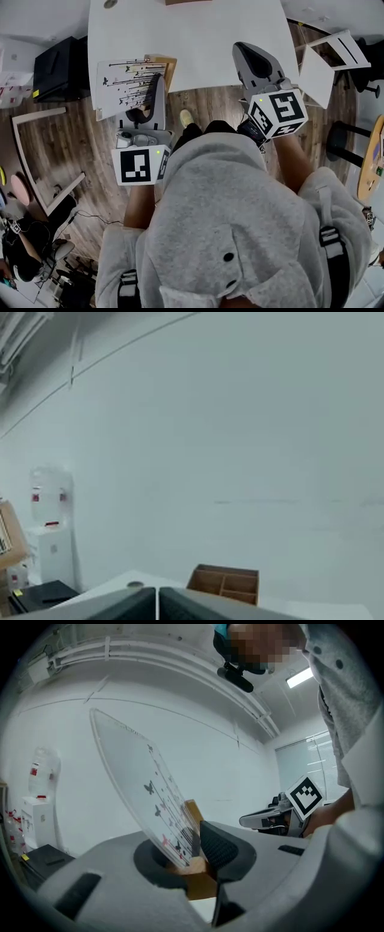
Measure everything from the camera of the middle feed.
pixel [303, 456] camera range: 75.4 centimeters
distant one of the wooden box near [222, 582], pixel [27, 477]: Pixel [27, 477]
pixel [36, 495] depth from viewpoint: 107.4 centimeters
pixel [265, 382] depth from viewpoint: 85.2 centimeters
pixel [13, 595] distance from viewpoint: 63.1 centimeters
